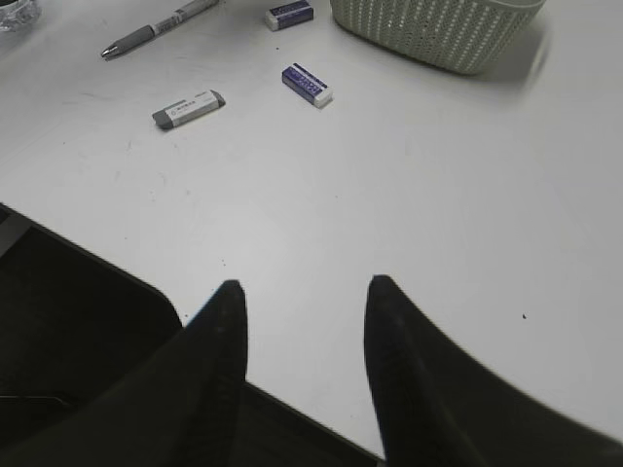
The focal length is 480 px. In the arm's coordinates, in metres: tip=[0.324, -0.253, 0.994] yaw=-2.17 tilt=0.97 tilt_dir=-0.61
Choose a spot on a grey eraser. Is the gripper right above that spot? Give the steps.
Grey eraser: at (187, 109)
Spot straight below the gripper: (294, 428)
Offset right in the picture ≈ -0.094 m
Offset up in the picture ≈ 0.253 m
Picture right, in the arm's axes = (cos(yaw), sin(yaw)) = (cos(-2.17), sin(-2.17)) = (-0.564, -0.826)
Picture up, in the arm's axes = (-sin(yaw), cos(yaw)) = (0.826, -0.564)
Move = offset right × picture right + offset up × picture up = -0.094 × (-0.564, -0.826) + 0.253 × (0.826, -0.564) = (0.262, -0.065) m
Target = tip + move = (0.324, -0.253) + (0.262, -0.065) = (0.586, -0.318) m
Distance to move = √(0.262² + (-0.065)²) = 0.270 m
Lined up (within 0.02 m)? 0.270 ≥ 0.02, so no
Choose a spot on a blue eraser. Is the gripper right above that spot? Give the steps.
Blue eraser: at (307, 85)
Spot straight below the gripper: (294, 428)
Offset right in the picture ≈ 0.010 m
Offset up in the picture ≈ 0.289 m
Picture right, in the arm's axes = (cos(yaw), sin(yaw)) = (cos(-2.17), sin(-2.17)) = (-0.564, -0.826)
Picture up, in the arm's axes = (-sin(yaw), cos(yaw)) = (0.826, -0.564)
Move = offset right × picture right + offset up × picture up = 0.010 × (-0.564, -0.826) + 0.289 × (0.826, -0.564) = (0.233, -0.171) m
Target = tip + move = (0.324, -0.253) + (0.233, -0.171) = (0.557, -0.424) m
Distance to move = √(0.233² + (-0.171)²) = 0.289 m
Lined up (within 0.02 m)? 0.289 ≥ 0.02, so no
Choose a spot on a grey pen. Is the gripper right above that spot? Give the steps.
Grey pen: at (157, 29)
Spot straight below the gripper: (294, 428)
Offset right in the picture ≈ -0.134 m
Offset up in the picture ≈ 0.356 m
Picture right, in the arm's axes = (cos(yaw), sin(yaw)) = (cos(-2.17), sin(-2.17)) = (-0.564, -0.826)
Picture up, in the arm's axes = (-sin(yaw), cos(yaw)) = (0.826, -0.564)
Move = offset right × picture right + offset up × picture up = -0.134 × (-0.564, -0.826) + 0.356 × (0.826, -0.564) = (0.370, -0.090) m
Target = tip + move = (0.324, -0.253) + (0.370, -0.090) = (0.694, -0.343) m
Distance to move = √(0.370² + (-0.090)²) = 0.381 m
Lined up (within 0.02 m)? 0.381 ≥ 0.02, so no
